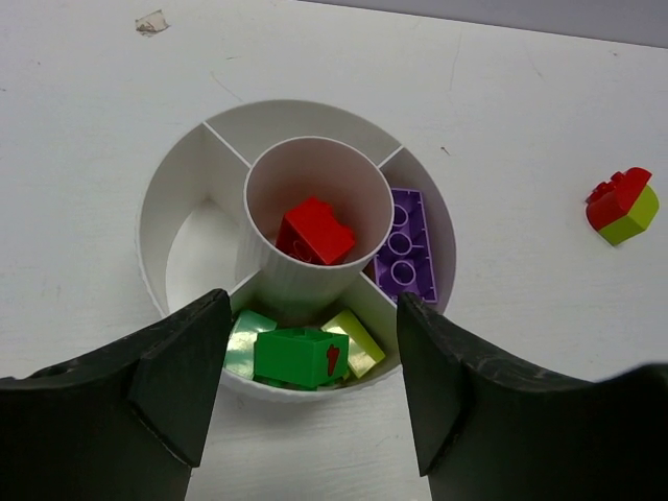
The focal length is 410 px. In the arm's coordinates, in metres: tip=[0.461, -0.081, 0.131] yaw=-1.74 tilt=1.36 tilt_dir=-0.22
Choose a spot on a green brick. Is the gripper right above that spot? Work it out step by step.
Green brick: at (297, 355)
Going straight down, the gripper lands at: (292, 331)
Error right in the image ~ 0.002 m
Error up in the image ~ -0.012 m
Image right, in the arm's axes = (cos(yaw), sin(yaw)) = (cos(-1.74), sin(-1.74)) = (-0.168, -0.986)
Image up, in the arm's axes = (-sin(yaw), cos(yaw)) = (0.986, -0.168)
Move = error right * image right + error up * image up = 0.002 * (-0.168, -0.986) + (-0.012) * (0.986, -0.168) = (-0.012, 0.000) m
Goal = tip + move = (0.461, -0.081) + (-0.012, 0.000) = (0.449, -0.081) m
Length of the move = sqrt((-0.012)**2 + 0.000**2) = 0.012 m
Lined up (within 0.02 m)? 0.012 < 0.02, so yes
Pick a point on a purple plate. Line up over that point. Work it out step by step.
Purple plate: at (405, 254)
Going straight down, the gripper lands at: (292, 331)
Error right in the image ~ 0.054 m
Error up in the image ~ 0.042 m
Image right, in the arm's axes = (cos(yaw), sin(yaw)) = (cos(-1.74), sin(-1.74)) = (-0.168, -0.986)
Image up, in the arm's axes = (-sin(yaw), cos(yaw)) = (0.986, -0.168)
Move = error right * image right + error up * image up = 0.054 * (-0.168, -0.986) + 0.042 * (0.986, -0.168) = (0.032, -0.060) m
Goal = tip + move = (0.461, -0.081) + (0.032, -0.060) = (0.493, -0.141) m
Length of the move = sqrt(0.032**2 + (-0.060)**2) = 0.068 m
Already lined up (within 0.02 m)? 0.068 >= 0.02, so no
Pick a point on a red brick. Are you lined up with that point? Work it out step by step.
Red brick: at (315, 230)
Going straight down, the gripper lands at: (292, 331)
Error right in the image ~ 0.006 m
Error up in the image ~ 0.044 m
Image right, in the arm's axes = (cos(yaw), sin(yaw)) = (cos(-1.74), sin(-1.74)) = (-0.168, -0.986)
Image up, in the arm's axes = (-sin(yaw), cos(yaw)) = (0.986, -0.168)
Move = error right * image right + error up * image up = 0.006 * (-0.168, -0.986) + 0.044 * (0.986, -0.168) = (0.042, -0.013) m
Goal = tip + move = (0.461, -0.081) + (0.042, -0.013) = (0.503, -0.094) m
Length of the move = sqrt(0.042**2 + (-0.013)**2) = 0.044 m
Lined up (within 0.02 m)? 0.044 >= 0.02, so no
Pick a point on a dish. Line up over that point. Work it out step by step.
Dish: at (167, 209)
Going straight down, the gripper lands at: (292, 331)
Error right in the image ~ -0.066 m
Error up in the image ~ 0.062 m
Image right, in the arm's axes = (cos(yaw), sin(yaw)) = (cos(-1.74), sin(-1.74)) = (-0.168, -0.986)
Image up, in the arm's axes = (-sin(yaw), cos(yaw)) = (0.986, -0.168)
Move = error right * image right + error up * image up = -0.066 * (-0.168, -0.986) + 0.062 * (0.986, -0.168) = (0.072, 0.055) m
Goal = tip + move = (0.461, -0.081) + (0.072, 0.055) = (0.533, -0.026) m
Length of the move = sqrt(0.072**2 + 0.055**2) = 0.091 m
Already lined up (within 0.02 m)? 0.091 >= 0.02, so no
